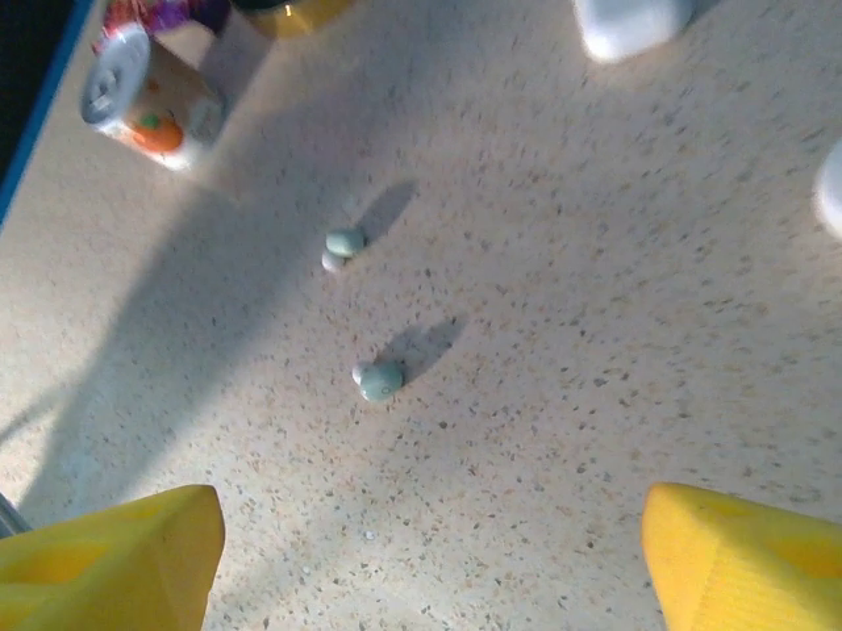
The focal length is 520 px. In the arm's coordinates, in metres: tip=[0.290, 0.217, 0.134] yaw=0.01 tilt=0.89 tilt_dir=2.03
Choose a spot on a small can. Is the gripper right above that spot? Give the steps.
Small can: at (146, 99)
Spot straight below the gripper: (584, 496)
Error right in the picture ≈ -0.239 m
Error up in the picture ≈ 0.243 m
Picture right, in the arm's axes = (cos(yaw), sin(yaw)) = (cos(0.01), sin(0.01)) = (1.000, 0.010)
Picture up, in the arm's axes = (-sin(yaw), cos(yaw)) = (-0.010, 1.000)
Move = error right × picture right + error up × picture up = -0.239 × (1.000, 0.010) + 0.243 × (-0.010, 1.000) = (-0.241, 0.241) m
Goal = tip + move = (0.290, 0.217) + (-0.241, 0.241) = (0.049, 0.458) m
Length of the move = √((-0.241)² + 0.241²) = 0.341 m
Lined up (within 0.02 m)? 0.341 ≥ 0.02, so no
